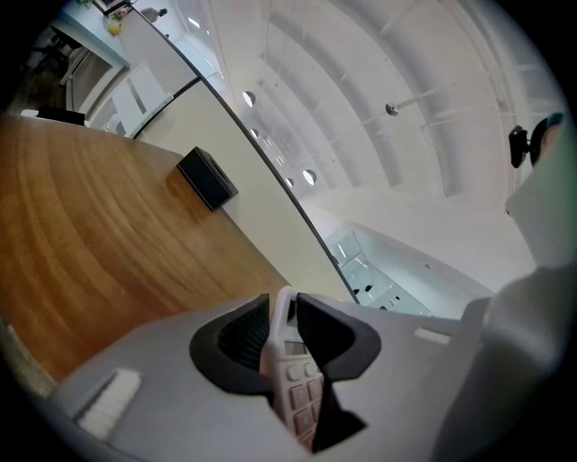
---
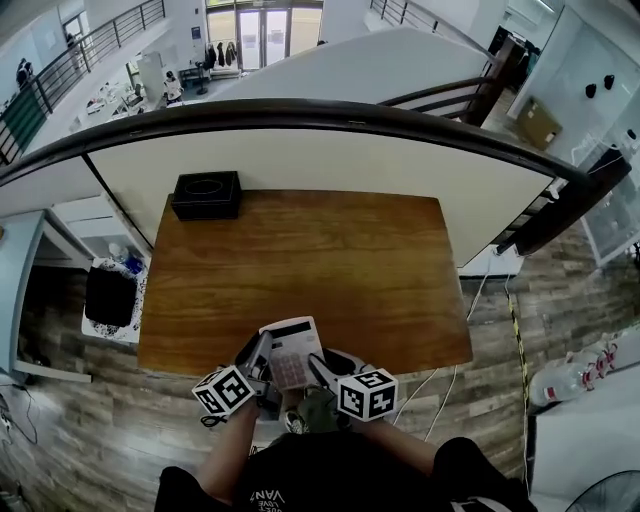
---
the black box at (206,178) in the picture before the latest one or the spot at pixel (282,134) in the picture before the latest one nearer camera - The black box at (206,178) in the picture before the latest one.
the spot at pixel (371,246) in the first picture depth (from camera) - 3.69 meters.
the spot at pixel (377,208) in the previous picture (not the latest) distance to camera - 3.16 meters.
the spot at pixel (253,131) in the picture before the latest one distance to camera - 5.23 meters.
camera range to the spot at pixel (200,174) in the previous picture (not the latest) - 0.39 meters.
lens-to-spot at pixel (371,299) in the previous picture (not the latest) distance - 3.53 meters.
